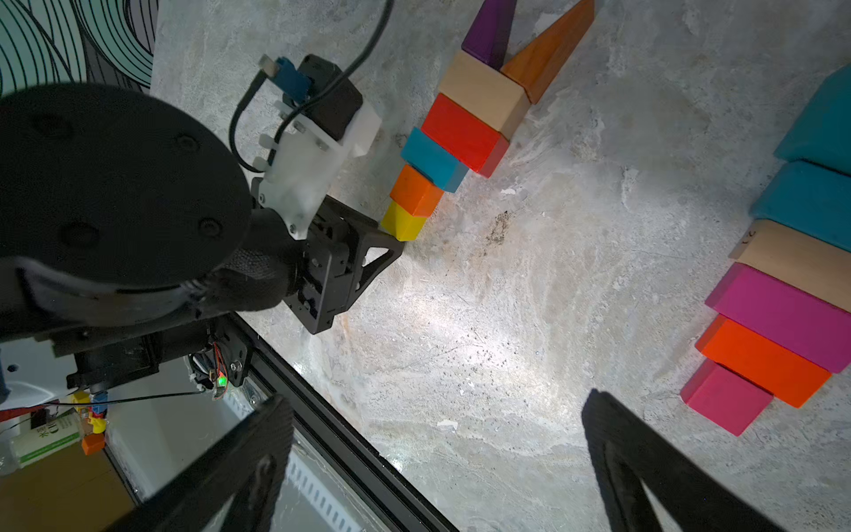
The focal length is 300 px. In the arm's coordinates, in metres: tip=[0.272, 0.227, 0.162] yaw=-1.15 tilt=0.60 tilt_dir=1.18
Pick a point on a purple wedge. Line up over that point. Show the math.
Purple wedge: pixel (487, 28)
Going straight down, the gripper lands at: (518, 323)
Offset right in the picture ≈ -0.020 m
Offset up in the picture ≈ 0.201 m
Picture right, in the arm's axes = (cos(yaw), sin(yaw)) = (cos(-1.15), sin(-1.15)) = (0.408, -0.913)
Picture up, in the arm's axes = (-sin(yaw), cos(yaw)) = (0.913, 0.408)
Move = offset right · picture right + offset up · picture up = -0.020 · (0.408, -0.913) + 0.201 · (0.913, 0.408) = (0.175, 0.100) m
Goal = tip + move = (0.272, 0.227) + (0.175, 0.100) = (0.447, 0.327) m
Distance to move = √(0.175² + 0.100²) = 0.202 m
Lined up to begin with (within 0.02 m)? 0.202 ≥ 0.02, so no
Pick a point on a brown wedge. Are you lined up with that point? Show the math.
Brown wedge: pixel (547, 46)
Going straight down, the gripper lands at: (518, 323)
Offset right in the picture ≈ 0.020 m
Offset up in the picture ≈ 0.179 m
Picture right, in the arm's axes = (cos(yaw), sin(yaw)) = (cos(-1.15), sin(-1.15)) = (0.408, -0.913)
Picture up, in the arm's axes = (-sin(yaw), cos(yaw)) = (0.913, 0.408)
Move = offset right · picture right + offset up · picture up = 0.020 · (0.408, -0.913) + 0.179 · (0.913, 0.408) = (0.172, 0.055) m
Goal = tip + move = (0.272, 0.227) + (0.172, 0.055) = (0.444, 0.282) m
Distance to move = √(0.172² + 0.055²) = 0.181 m
Lined up (within 0.02 m)? 0.181 ≥ 0.02, so no
